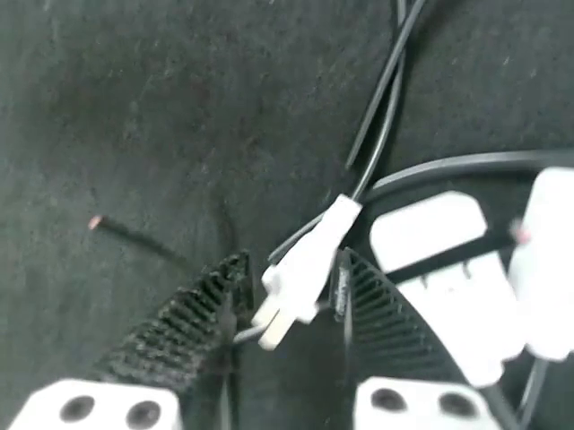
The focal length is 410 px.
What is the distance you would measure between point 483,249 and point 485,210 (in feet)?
0.057

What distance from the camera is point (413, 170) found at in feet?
0.430

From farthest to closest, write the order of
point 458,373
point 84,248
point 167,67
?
point 84,248
point 167,67
point 458,373

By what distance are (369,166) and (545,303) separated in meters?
0.063

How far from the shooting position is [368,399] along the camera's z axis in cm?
7.5

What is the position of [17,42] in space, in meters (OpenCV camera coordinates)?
(-0.097, -0.061, 0.149)

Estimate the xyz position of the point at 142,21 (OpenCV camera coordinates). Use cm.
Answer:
(-4.7, -6.4, 13.9)

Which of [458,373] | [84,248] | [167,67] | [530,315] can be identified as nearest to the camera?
[458,373]

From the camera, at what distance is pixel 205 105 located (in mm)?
140

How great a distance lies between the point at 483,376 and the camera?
4.83 inches

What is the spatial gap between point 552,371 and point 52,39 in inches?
8.15

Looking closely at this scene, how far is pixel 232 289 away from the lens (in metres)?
0.112

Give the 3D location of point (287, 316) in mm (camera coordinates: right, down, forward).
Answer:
(2, 35, 131)

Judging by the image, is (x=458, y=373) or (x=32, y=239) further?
(x=32, y=239)

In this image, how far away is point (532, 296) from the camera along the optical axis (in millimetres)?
115

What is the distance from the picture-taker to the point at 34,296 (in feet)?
0.557

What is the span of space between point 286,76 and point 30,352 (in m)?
0.158

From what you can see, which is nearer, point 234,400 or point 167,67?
point 167,67

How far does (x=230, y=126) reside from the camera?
14.0 cm

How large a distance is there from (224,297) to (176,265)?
53mm

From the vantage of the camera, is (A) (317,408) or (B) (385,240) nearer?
(B) (385,240)

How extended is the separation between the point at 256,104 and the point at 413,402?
0.325ft

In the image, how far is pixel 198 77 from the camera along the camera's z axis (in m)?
0.139
